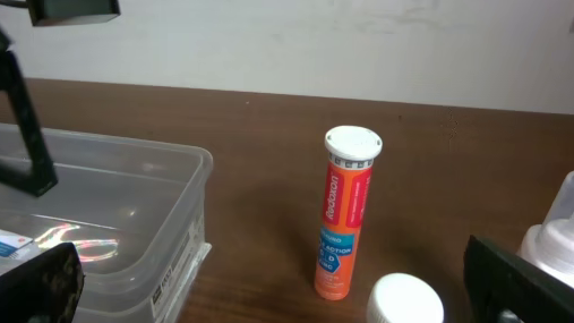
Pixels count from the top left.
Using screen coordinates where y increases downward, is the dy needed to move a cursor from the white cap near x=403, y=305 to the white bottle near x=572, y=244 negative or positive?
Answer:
negative
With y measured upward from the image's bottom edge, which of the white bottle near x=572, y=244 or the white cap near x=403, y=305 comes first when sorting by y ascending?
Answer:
the white cap
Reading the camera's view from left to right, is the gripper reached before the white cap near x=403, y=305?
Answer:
yes
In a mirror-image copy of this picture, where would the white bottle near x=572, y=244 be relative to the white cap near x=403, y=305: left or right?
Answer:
left
